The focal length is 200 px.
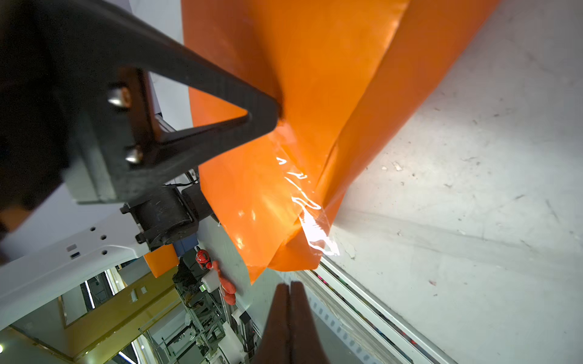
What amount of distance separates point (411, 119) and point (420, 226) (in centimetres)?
7.8

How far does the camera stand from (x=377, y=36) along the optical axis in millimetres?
61

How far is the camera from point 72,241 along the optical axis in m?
0.255

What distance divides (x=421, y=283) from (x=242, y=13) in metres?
0.225

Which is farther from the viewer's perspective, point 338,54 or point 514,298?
point 514,298

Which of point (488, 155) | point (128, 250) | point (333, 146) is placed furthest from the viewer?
point (128, 250)

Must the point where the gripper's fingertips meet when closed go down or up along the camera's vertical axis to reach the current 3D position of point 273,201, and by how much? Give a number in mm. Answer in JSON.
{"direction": "up", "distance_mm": 36}

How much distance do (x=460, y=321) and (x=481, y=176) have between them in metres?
0.120

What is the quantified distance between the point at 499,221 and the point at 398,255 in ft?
0.254

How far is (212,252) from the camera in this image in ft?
2.249

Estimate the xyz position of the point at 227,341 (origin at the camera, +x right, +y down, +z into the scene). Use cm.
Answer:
(-25.4, 64.3, 85.9)

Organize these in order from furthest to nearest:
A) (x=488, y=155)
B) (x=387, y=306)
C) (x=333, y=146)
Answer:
(x=387, y=306) > (x=488, y=155) > (x=333, y=146)

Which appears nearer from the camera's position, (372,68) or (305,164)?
(372,68)

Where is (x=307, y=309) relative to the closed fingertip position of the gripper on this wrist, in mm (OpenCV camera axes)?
(7, -5, -19)

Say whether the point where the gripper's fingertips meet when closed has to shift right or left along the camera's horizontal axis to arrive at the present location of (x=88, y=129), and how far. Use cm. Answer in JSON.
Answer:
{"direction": "left", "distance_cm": 6.9}

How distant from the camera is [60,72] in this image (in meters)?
0.061

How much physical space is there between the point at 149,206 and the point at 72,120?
0.282 meters

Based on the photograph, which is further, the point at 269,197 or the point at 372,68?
the point at 269,197

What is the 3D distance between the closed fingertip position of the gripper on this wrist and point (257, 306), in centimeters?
54.8

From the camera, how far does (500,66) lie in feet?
0.327

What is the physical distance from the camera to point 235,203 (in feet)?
0.552

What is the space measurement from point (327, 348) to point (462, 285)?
28.6cm

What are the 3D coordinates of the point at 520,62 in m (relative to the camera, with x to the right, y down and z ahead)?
(0.109, -0.050, 0.095)

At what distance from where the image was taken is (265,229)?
14.8 centimetres

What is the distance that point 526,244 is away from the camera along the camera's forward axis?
119mm

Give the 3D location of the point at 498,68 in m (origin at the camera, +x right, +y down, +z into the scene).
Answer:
(0.104, -0.050, 0.101)

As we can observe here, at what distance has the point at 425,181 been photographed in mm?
143
